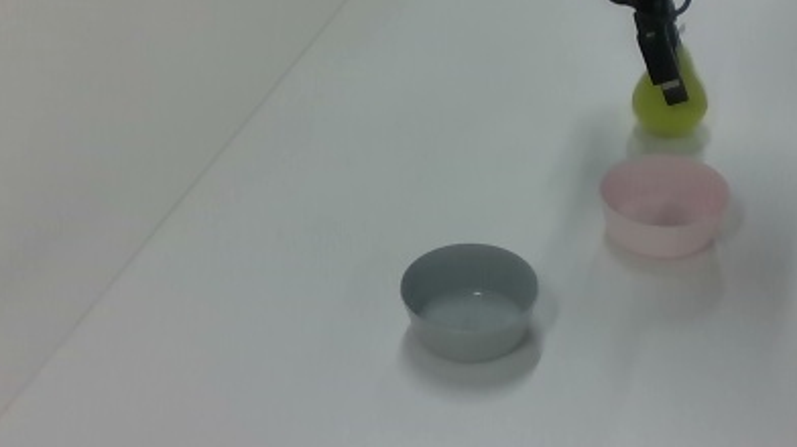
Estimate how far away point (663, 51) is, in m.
1.165
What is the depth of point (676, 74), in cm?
118.0
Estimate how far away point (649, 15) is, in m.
1.176
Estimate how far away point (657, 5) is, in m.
1.173
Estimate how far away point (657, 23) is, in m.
1.180
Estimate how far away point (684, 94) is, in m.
1.224
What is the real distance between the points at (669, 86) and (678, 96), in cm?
1.6
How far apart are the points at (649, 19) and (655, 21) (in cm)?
0.8
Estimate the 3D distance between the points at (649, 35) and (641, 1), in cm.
3.5
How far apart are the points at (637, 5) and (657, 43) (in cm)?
4.3
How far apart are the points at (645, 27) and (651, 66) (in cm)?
3.8
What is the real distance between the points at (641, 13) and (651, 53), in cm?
4.1
